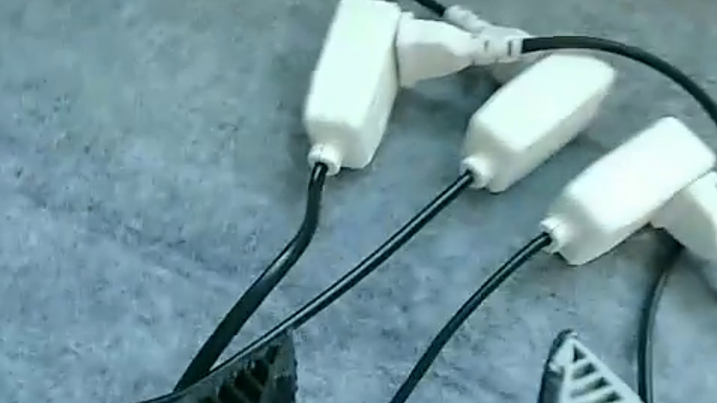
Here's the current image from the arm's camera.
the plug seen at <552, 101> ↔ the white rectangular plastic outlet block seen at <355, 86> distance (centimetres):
6
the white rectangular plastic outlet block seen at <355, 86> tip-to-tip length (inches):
2
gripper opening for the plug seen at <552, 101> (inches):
1
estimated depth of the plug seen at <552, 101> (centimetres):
21
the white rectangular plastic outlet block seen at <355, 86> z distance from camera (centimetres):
21
